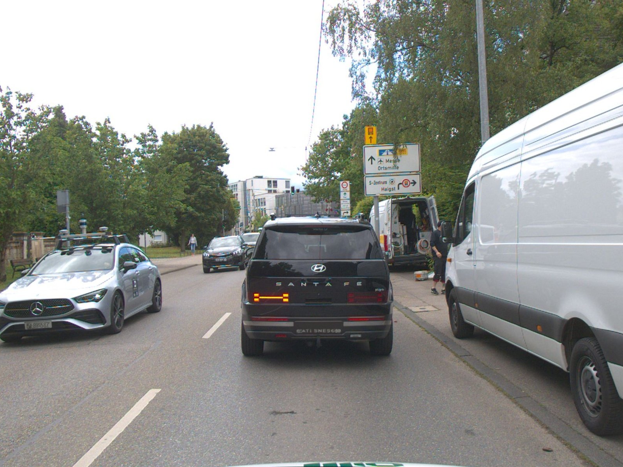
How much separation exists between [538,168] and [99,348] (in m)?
6.27

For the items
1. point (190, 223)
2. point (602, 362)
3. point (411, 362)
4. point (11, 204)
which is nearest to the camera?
point (602, 362)

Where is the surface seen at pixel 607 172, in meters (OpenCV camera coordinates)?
(2.12, -0.42, 4.47)

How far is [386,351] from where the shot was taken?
308 inches

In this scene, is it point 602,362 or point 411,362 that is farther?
point 411,362

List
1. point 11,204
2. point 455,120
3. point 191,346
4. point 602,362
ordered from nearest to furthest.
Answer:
point 602,362, point 191,346, point 455,120, point 11,204

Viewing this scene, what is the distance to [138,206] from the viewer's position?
31.9 meters

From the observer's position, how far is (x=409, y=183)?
2216cm

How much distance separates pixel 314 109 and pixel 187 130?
36707 mm

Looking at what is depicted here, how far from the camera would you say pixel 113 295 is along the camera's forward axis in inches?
396

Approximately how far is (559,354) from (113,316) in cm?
707

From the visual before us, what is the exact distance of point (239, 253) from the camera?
2750 centimetres

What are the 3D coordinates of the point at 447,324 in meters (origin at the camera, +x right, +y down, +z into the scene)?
(2.22, 1.41, 10.23)

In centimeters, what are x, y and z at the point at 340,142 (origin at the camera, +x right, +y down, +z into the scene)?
(295, -865, 6268)

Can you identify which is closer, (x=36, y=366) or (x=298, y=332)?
(x=298, y=332)

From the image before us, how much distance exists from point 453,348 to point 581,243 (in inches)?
149

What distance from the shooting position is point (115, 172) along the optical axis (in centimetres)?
3430

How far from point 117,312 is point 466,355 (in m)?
5.50

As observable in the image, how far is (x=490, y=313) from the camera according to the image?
741 cm

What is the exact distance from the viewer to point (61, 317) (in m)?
9.80

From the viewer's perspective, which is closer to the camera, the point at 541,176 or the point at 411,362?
the point at 541,176

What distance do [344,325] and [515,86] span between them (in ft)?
44.7

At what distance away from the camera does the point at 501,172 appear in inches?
274
